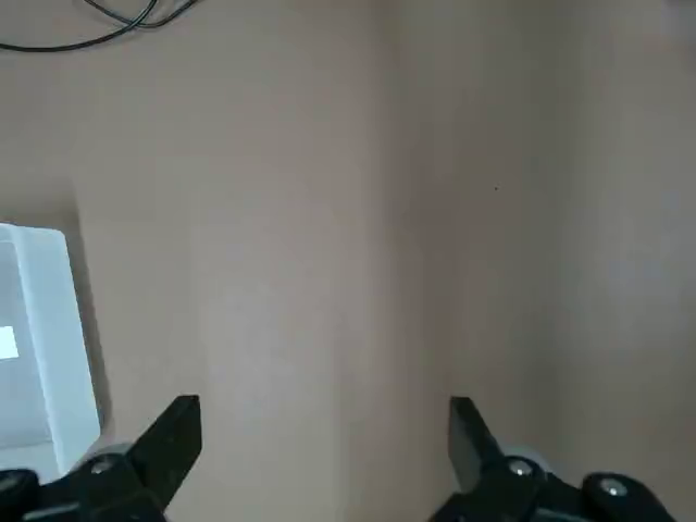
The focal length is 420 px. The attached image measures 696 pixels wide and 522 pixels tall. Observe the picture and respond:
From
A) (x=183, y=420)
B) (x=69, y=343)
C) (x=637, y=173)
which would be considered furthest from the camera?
(x=637, y=173)

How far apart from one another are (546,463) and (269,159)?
1.965 ft

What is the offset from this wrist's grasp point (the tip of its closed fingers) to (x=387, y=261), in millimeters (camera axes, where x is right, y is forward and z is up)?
(61, 434, 58)

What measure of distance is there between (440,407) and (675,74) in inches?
22.28

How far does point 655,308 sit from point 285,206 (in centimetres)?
55.1

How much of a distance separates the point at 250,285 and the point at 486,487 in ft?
1.723

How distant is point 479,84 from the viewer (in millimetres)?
570

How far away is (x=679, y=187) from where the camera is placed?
590 millimetres

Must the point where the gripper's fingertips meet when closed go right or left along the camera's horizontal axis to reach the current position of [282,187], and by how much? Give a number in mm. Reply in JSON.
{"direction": "left", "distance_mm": 84}

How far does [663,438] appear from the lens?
626 millimetres

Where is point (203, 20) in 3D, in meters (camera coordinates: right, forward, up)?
(-0.193, 0.552, 0.326)

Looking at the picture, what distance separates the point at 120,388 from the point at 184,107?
0.403 m

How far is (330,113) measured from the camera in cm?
56.8

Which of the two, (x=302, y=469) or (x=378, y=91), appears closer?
(x=378, y=91)

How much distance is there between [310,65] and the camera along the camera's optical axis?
0.561 m

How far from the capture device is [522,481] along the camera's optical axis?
9.1 centimetres

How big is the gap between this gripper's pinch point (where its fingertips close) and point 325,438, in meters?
0.498

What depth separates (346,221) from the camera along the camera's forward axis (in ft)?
1.911

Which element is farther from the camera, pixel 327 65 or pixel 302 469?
pixel 302 469

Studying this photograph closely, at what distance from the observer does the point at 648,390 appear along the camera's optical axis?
0.619 meters

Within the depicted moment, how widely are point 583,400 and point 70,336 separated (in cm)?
72.4

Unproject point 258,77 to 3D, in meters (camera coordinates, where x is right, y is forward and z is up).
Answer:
(-0.122, 0.561, 0.253)

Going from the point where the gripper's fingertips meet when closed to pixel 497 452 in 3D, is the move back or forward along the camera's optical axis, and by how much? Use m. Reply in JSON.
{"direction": "back", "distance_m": 0.050}

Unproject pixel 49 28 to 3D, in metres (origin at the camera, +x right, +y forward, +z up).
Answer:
(-0.392, 0.547, 0.311)

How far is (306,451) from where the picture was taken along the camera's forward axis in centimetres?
61.3

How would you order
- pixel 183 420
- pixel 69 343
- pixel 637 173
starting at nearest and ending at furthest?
1. pixel 183 420
2. pixel 69 343
3. pixel 637 173
